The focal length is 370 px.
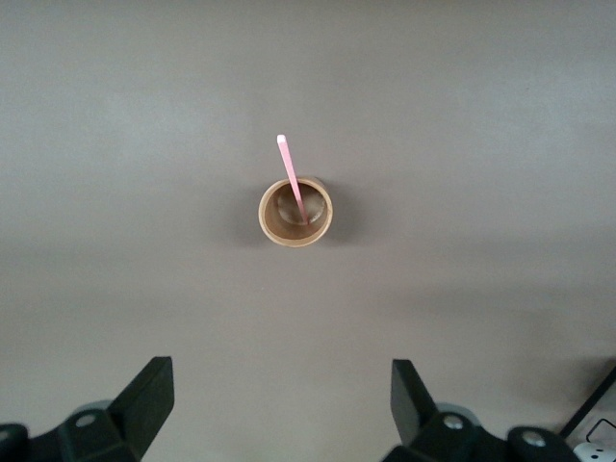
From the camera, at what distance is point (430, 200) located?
20.90 inches

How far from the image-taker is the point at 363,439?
0.61 m

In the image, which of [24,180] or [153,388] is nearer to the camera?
[153,388]

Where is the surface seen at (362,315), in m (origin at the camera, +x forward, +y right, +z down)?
(0.569, 0.079, 0.126)

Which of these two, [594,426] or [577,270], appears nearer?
[577,270]

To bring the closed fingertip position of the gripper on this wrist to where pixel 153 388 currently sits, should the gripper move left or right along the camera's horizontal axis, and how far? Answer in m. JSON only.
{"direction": "left", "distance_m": 0.045}

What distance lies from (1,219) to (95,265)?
0.518 ft

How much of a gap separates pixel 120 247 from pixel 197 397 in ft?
0.90

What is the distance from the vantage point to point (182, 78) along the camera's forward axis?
515mm

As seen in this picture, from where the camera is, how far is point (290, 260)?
1.829ft

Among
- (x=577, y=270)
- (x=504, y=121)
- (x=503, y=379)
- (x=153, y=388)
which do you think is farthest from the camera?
(x=503, y=379)

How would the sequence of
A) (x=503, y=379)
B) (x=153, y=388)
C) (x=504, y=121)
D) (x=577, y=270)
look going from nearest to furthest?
(x=153, y=388) < (x=504, y=121) < (x=577, y=270) < (x=503, y=379)

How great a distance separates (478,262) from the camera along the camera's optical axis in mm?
545

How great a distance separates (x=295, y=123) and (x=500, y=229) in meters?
0.33

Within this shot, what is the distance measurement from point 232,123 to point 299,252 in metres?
0.21

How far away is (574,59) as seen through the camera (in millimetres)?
487

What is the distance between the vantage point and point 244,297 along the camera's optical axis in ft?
1.88

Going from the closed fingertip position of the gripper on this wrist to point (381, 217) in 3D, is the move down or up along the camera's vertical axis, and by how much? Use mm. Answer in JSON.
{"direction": "up", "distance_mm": 82}

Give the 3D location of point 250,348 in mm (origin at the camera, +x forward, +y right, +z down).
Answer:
(589, -94, 184)

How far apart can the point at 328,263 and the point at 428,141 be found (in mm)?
223

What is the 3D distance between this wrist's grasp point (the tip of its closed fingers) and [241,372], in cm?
47.5

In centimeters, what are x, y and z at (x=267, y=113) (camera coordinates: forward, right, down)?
(51.8, -6.0, -16.6)

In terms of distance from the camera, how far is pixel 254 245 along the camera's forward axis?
1.823 feet

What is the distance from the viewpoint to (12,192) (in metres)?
0.56

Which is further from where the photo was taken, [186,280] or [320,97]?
[186,280]

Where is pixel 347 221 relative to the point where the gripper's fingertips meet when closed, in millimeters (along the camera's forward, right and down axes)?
(378, 65, -75)

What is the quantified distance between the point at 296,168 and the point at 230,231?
0.444 ft
